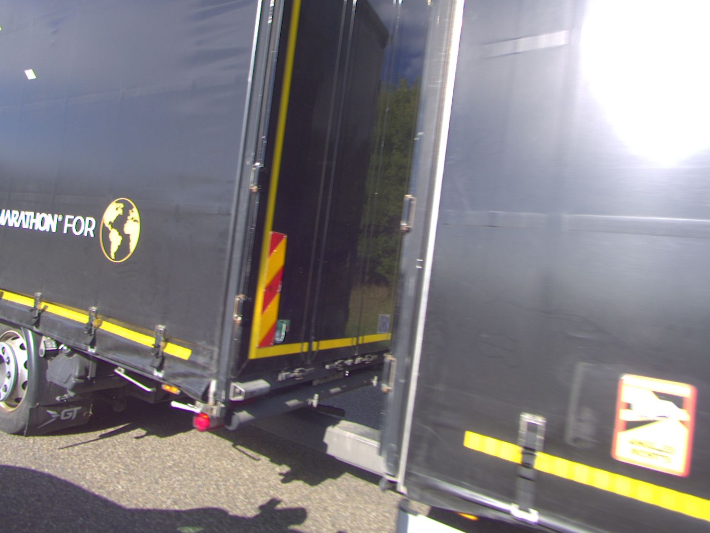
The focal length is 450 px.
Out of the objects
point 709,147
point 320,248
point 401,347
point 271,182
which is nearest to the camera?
point 709,147

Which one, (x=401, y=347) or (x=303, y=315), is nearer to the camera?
(x=303, y=315)

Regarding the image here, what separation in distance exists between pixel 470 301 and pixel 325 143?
1.19 meters

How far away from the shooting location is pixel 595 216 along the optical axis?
4.22 feet

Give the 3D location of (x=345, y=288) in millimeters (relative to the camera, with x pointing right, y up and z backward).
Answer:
(-65, -129, -2742)

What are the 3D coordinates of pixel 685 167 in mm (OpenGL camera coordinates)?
(917, 264, -1311)

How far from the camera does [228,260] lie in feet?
6.82

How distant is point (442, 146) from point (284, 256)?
0.97 meters

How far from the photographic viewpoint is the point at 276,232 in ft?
7.01

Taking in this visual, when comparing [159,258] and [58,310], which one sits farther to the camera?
[58,310]

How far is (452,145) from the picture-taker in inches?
66.3

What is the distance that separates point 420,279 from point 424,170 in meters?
0.39

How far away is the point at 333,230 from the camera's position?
7.67 ft

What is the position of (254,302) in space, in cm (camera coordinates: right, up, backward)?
(-45, -15, -198)

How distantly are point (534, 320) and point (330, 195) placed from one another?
1.38 m

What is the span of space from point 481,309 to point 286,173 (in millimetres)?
1150

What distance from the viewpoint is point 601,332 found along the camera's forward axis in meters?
1.36

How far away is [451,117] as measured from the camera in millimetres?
1584

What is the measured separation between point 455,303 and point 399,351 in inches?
84.0

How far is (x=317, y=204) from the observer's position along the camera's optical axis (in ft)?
7.70

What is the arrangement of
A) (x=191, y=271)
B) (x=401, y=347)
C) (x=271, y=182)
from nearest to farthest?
(x=271, y=182) < (x=191, y=271) < (x=401, y=347)

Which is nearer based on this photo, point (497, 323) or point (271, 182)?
point (497, 323)

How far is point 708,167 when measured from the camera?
129cm
